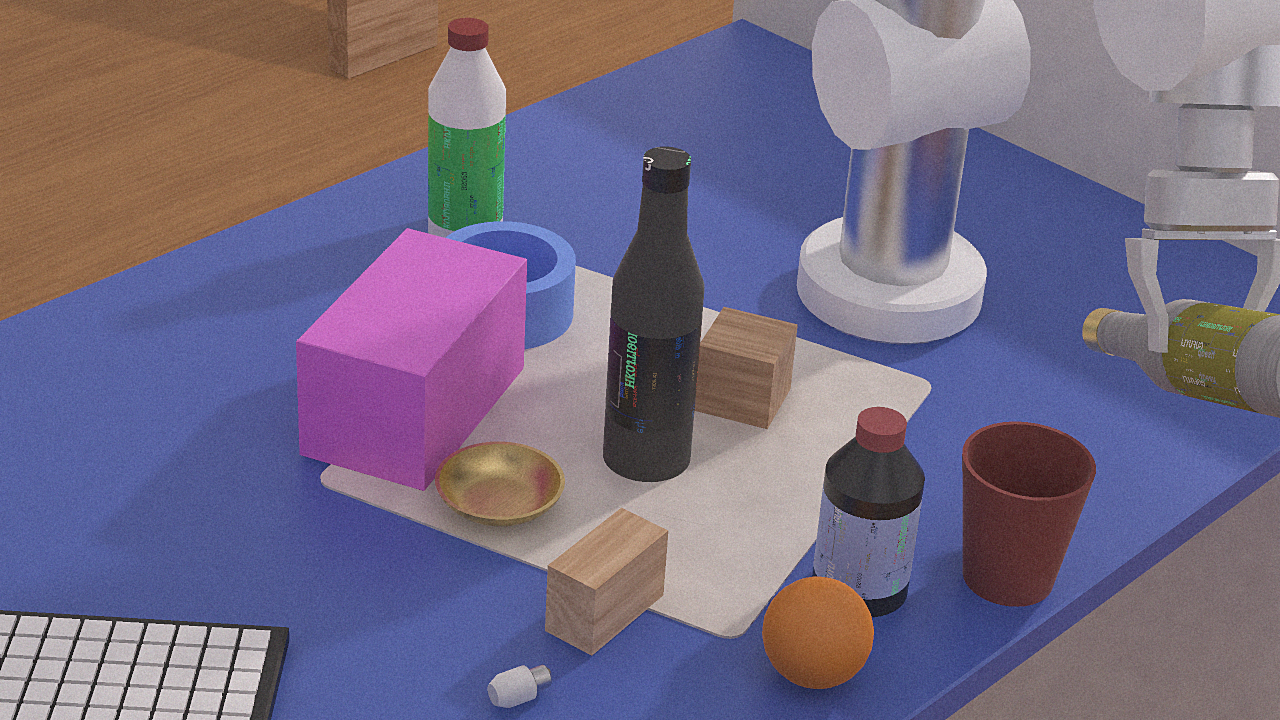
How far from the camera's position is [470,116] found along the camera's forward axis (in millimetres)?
1749

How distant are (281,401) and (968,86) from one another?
0.527m

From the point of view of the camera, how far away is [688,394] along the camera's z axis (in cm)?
154.6

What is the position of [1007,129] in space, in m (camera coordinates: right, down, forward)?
(0.314, -0.197, 2.005)

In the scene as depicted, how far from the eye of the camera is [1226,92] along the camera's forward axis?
1.399 m

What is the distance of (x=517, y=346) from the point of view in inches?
64.98

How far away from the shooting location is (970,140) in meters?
2.007

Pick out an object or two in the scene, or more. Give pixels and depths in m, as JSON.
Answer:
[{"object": "plug", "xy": [518, 685], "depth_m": 1.372}, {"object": "bowl", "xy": [499, 483], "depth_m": 1.554}]

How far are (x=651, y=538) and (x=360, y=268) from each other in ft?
1.459

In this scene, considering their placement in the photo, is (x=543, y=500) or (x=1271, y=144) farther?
(x=1271, y=144)

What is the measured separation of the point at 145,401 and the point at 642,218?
388mm

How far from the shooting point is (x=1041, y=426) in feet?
4.887

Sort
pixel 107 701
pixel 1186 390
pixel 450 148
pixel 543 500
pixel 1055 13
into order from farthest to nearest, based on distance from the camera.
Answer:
pixel 1055 13
pixel 450 148
pixel 543 500
pixel 1186 390
pixel 107 701

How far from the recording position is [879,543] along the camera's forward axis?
1436 millimetres

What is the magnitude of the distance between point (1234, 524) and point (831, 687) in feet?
2.324

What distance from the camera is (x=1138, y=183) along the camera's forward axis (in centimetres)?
192.7

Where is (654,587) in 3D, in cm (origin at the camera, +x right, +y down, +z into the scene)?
(0.9, 14.2, 145.8)

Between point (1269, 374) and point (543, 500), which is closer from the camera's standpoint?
point (1269, 374)
